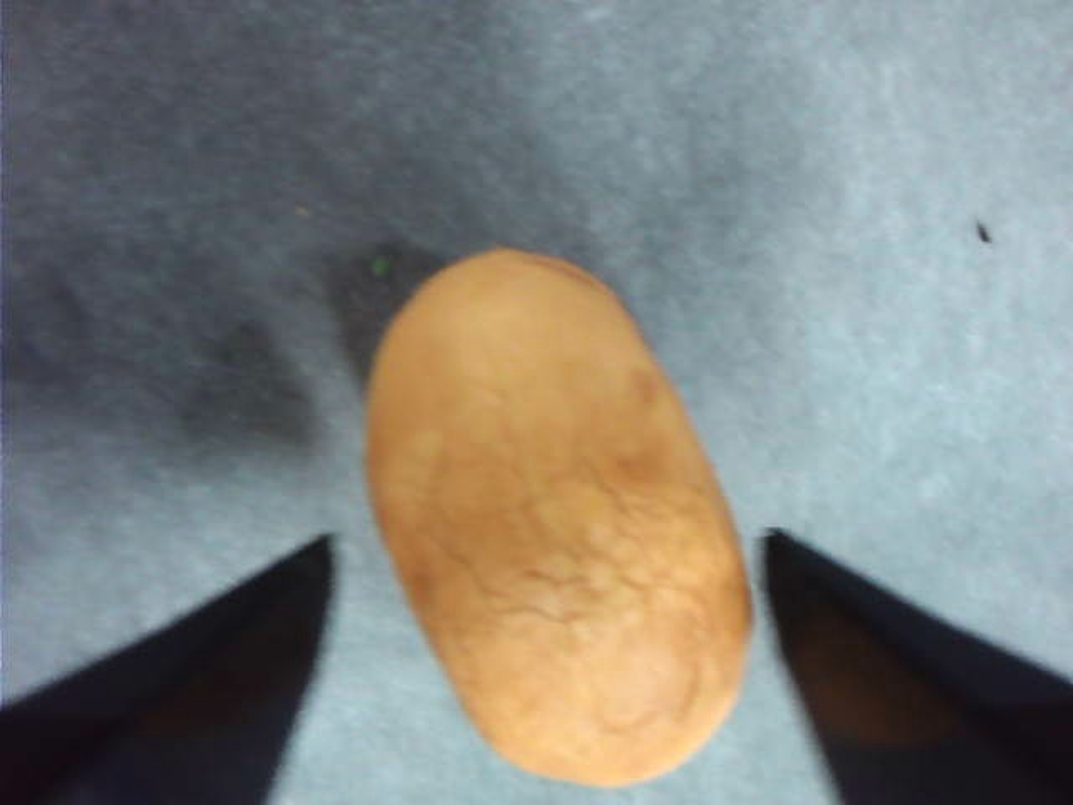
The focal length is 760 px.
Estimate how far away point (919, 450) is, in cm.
18.6
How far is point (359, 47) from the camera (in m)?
0.140
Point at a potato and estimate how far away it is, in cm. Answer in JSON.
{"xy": [557, 522], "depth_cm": 10.8}
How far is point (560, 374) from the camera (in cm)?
11.1
